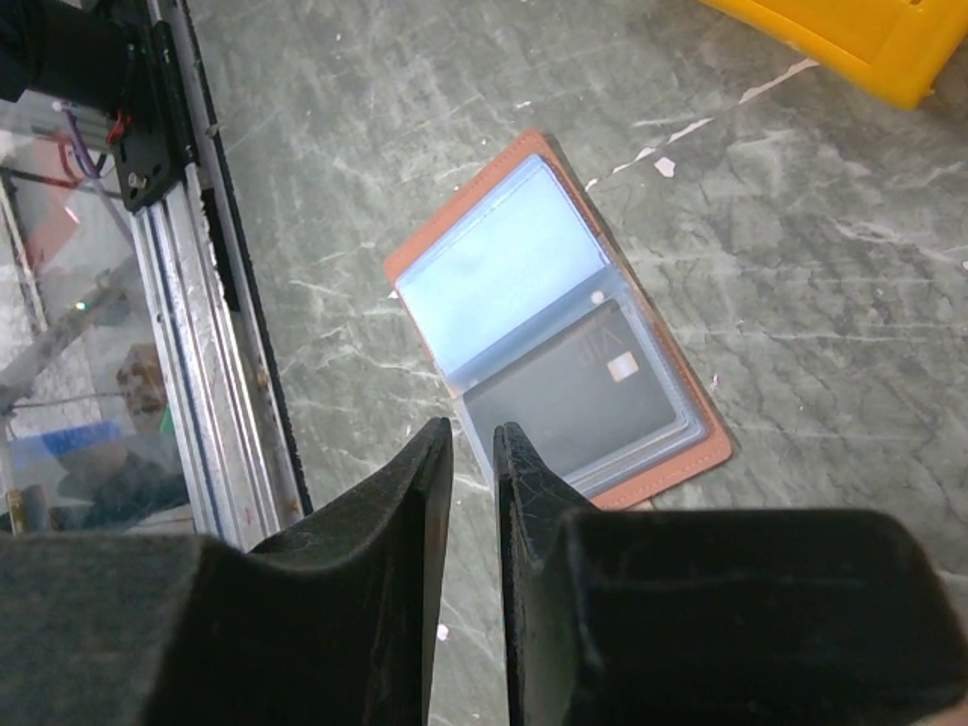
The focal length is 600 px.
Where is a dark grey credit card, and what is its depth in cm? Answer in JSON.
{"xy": [586, 397], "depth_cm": 24.2}
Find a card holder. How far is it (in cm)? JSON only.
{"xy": [542, 336], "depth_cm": 25.3}
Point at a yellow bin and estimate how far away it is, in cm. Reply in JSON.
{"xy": [888, 46], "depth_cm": 15.9}
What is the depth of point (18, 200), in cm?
58.7
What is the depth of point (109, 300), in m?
0.49
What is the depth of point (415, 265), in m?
0.29
